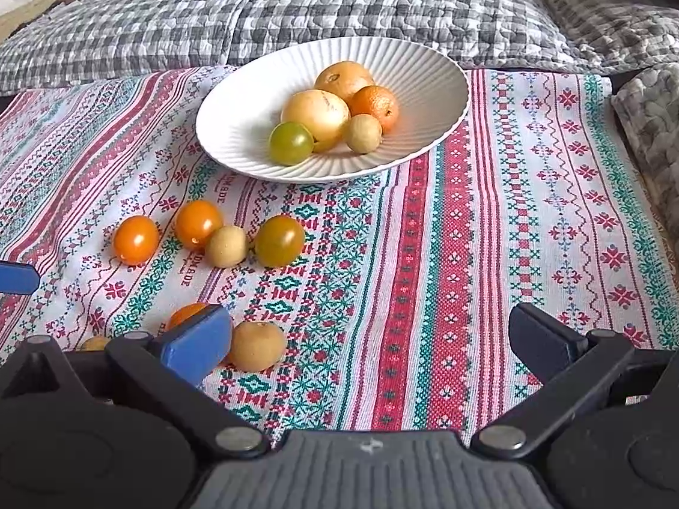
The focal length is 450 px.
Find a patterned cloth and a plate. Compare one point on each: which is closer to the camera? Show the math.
Patterned cloth: pixel (411, 272), depth ≈ 25.3 cm
Plate: pixel (238, 117), depth ≈ 34.8 cm
Compare the depths: 25.3 < 34.8
Answer: patterned cloth
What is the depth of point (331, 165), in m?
0.298
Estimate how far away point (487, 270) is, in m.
0.249
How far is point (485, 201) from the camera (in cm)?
27.5
